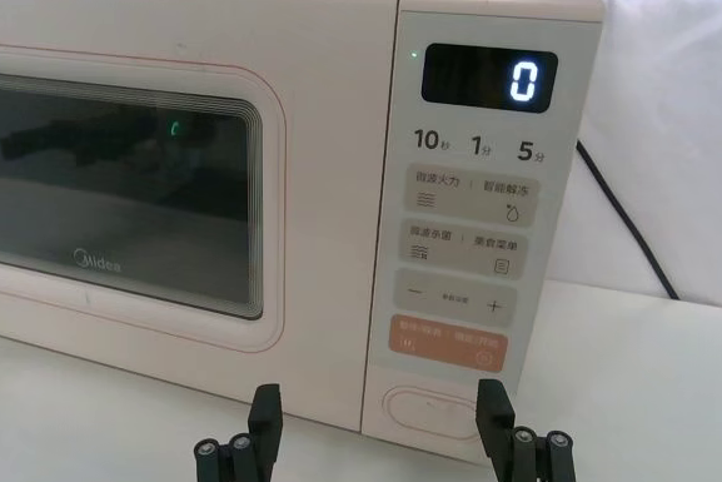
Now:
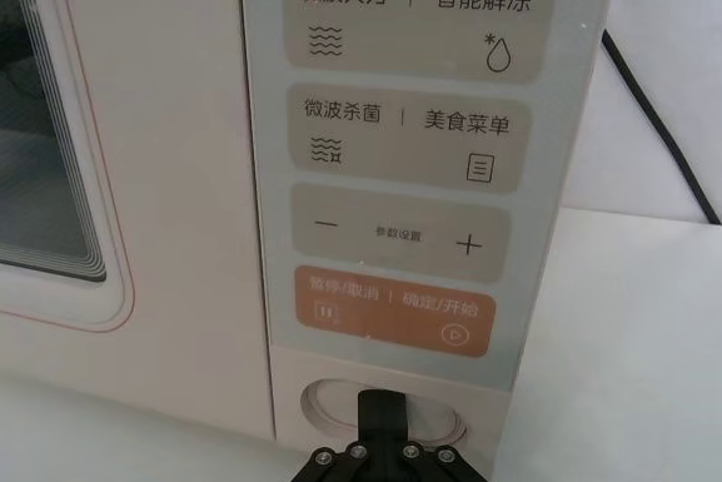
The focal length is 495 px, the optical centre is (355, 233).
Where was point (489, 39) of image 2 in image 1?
[508, 206]
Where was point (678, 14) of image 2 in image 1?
[639, 144]
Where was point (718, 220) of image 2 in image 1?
[677, 296]
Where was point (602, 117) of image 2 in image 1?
[585, 213]
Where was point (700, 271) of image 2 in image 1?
[659, 335]
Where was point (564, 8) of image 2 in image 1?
[544, 196]
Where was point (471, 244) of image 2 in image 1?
[495, 306]
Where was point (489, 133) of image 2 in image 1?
[507, 249]
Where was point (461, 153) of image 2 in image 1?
[492, 258]
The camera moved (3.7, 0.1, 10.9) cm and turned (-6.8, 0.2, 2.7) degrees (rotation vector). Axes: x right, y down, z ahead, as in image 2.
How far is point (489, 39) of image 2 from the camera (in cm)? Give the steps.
In image 1: (508, 206)
Lens distortion: small
Without the rotation = (508, 206) rotated by (6.8, -0.2, -2.7) degrees = (505, 139)
Disparity in y = 139 - 39 = 100 px
Pixels from centre = 139 - 233 = -94 px
Depth = (focal length * move down - pixels from centre * move ahead) / disparity = (495 * 0.1 - (-94) * 10.9) / 100 = (49.5 - (-1024.6)) / 100 = 1074.1 / 100 = 10.7 cm
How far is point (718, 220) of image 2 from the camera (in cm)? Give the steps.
In image 1: (677, 296)
Lens distortion: small
Without the rotation = (677, 296) rotated by (6.8, -0.2, -2.7) degrees = (674, 222)
Disparity in x = 674 - 718 = -44 px
Pixels from centre = 674 - 355 = 319 px
Depth = (focal length * move right - pixels from centre * move ahead) / disparity = (495 * 3.7 - 319 * 10.9) / (-44) = (1831.5 - 3477.1) / (-44) = -1645.6 / (-44) = 37.4 cm
